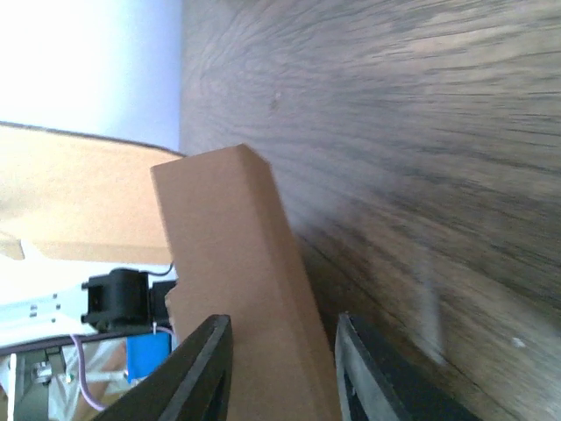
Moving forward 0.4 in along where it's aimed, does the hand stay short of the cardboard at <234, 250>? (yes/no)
Yes
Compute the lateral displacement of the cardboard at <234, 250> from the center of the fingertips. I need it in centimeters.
Left by 1.7 cm
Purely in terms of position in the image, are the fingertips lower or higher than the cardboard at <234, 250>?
Lower
